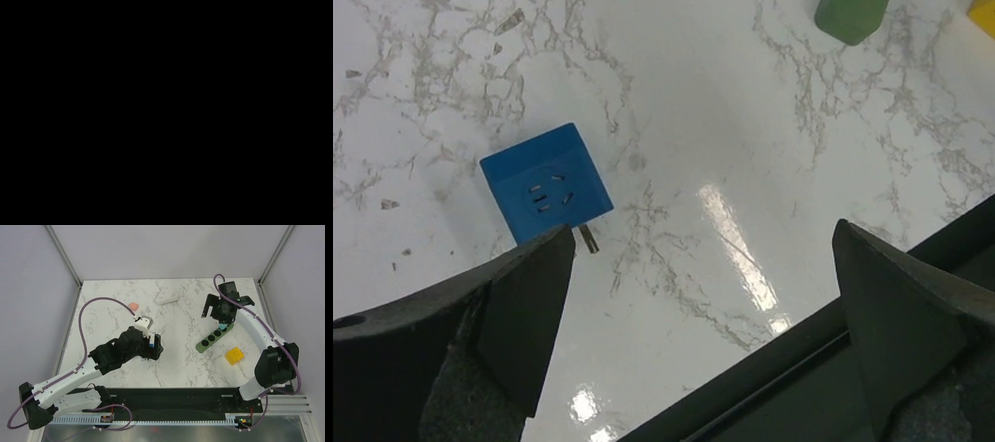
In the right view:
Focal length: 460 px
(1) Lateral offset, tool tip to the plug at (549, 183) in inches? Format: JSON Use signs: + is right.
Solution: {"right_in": -3.5}
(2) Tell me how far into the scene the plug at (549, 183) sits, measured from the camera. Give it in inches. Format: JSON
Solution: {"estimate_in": 10.5}
